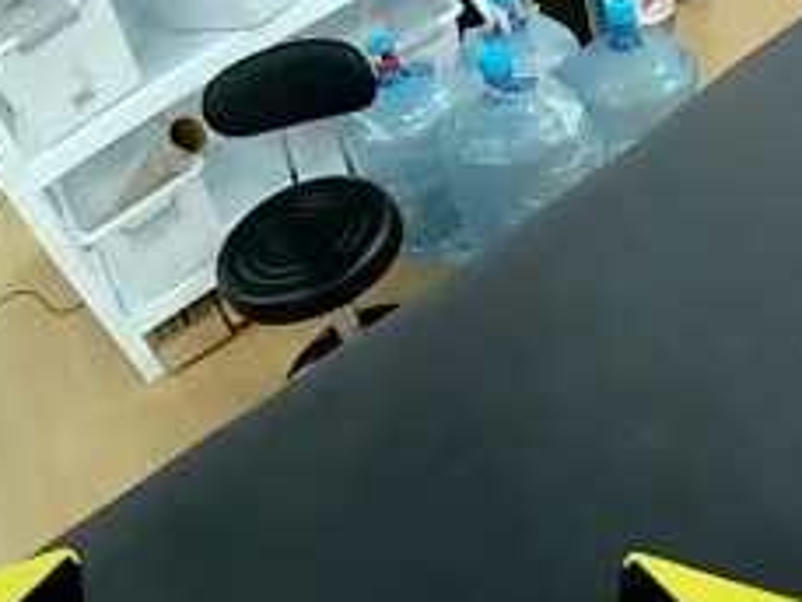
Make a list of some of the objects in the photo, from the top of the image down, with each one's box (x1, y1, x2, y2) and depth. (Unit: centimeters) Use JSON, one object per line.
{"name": "large plastic water bottle", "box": [343, 35, 469, 256], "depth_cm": 134.3}
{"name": "large plastic water bottle", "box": [445, 42, 602, 245], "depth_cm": 119.2}
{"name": "black stool", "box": [203, 42, 403, 374], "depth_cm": 117.3}
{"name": "white plastic storage bin", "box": [63, 158, 224, 315], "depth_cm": 149.0}

